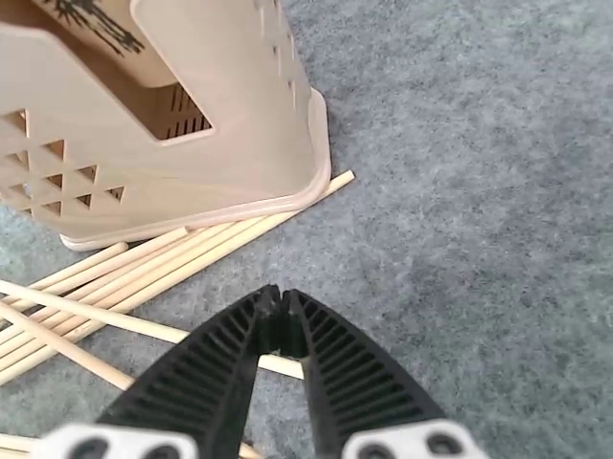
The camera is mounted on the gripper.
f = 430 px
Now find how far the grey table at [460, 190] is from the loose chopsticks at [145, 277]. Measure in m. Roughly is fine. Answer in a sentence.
Measured point to point, the loose chopsticks at [145, 277] and the grey table at [460, 190] are 0.15 metres apart.
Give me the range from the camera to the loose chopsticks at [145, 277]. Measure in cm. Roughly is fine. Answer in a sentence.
In this image, the depth of the loose chopsticks at [145, 277] is roughly 20 centimetres.
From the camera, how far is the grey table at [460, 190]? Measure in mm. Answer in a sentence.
The grey table at [460, 190] lies at roughly 180 millimetres from the camera.
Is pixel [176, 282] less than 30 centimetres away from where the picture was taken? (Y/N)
Y
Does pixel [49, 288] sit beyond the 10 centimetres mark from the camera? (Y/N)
Y
